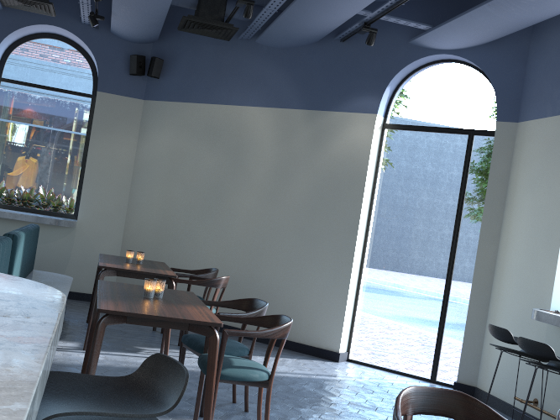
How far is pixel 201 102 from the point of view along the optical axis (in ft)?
30.2

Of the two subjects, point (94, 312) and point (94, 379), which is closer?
point (94, 379)

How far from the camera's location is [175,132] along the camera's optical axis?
937cm

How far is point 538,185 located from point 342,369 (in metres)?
2.64

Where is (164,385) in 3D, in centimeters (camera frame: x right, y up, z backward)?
(-31, -47, -201)

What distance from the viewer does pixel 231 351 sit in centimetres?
508

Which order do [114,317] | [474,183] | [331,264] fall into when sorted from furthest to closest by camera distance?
[331,264]
[474,183]
[114,317]

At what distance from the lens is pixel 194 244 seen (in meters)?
9.05

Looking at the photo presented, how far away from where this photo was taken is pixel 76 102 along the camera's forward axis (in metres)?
9.98

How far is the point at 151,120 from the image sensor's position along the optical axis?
9597 millimetres

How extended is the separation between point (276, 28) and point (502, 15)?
2.58 metres

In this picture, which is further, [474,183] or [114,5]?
[114,5]

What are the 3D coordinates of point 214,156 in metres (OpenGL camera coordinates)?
(-0.79, 0.64, -9.02)

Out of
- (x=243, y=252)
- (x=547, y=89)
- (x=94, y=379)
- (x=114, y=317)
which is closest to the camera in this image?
(x=94, y=379)

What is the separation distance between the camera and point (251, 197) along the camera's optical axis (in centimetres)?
869

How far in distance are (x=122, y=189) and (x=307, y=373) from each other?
12.9 feet

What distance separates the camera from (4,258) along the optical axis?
5.29 m

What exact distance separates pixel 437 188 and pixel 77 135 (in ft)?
16.2

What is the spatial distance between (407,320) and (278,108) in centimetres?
282

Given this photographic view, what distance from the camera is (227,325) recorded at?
866cm

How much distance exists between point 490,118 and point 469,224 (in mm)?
1098

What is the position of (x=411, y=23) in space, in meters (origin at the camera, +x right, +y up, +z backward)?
(1.28, 1.81, -7.29)

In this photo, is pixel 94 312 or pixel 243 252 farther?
pixel 243 252
